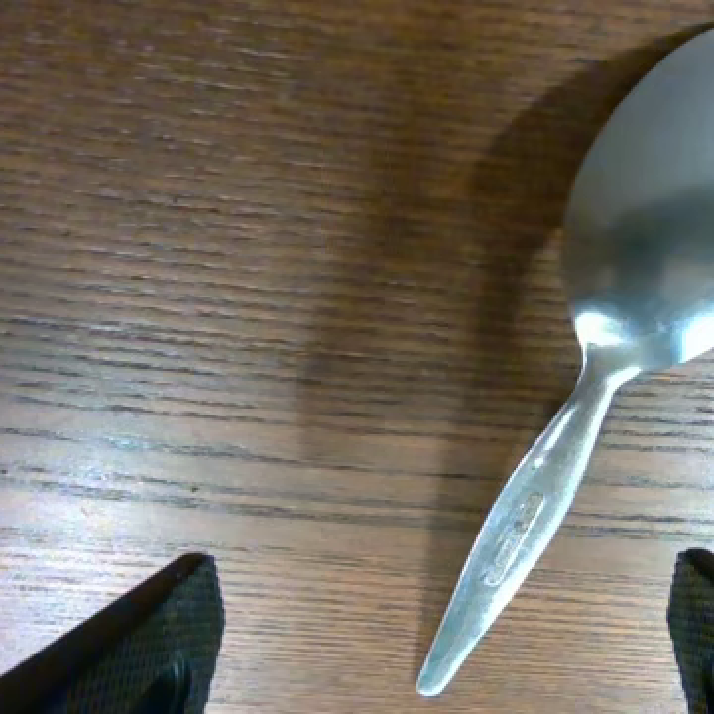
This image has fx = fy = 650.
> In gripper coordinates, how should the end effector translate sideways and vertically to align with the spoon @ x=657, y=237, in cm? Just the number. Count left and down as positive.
(-2.9, -4.8)
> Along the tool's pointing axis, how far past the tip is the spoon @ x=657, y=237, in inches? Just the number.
0.6
